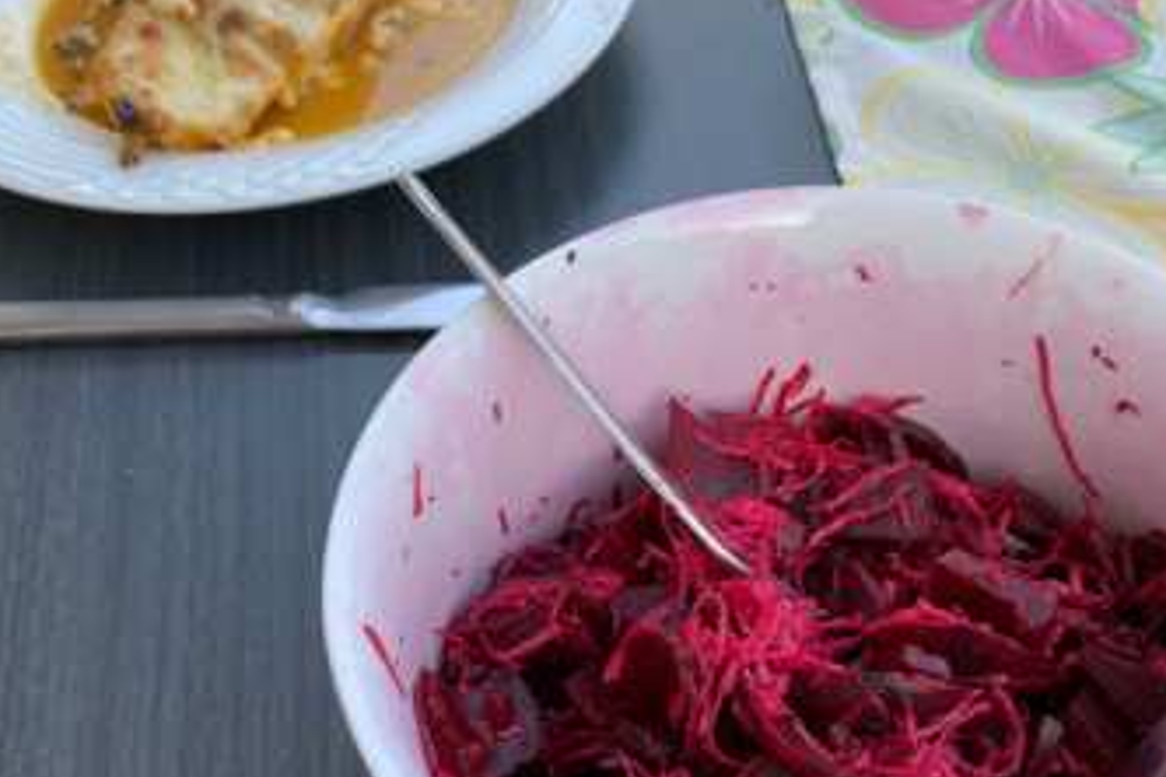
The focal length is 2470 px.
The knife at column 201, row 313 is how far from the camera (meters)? 0.700 m
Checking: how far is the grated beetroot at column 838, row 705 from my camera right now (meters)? 0.542 m
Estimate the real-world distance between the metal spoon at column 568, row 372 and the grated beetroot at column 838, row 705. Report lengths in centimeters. 10.0 cm
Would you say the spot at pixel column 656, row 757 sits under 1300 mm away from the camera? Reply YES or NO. YES
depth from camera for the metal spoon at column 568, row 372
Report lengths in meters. 0.568 m
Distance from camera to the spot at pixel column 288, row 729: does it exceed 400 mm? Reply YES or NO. YES
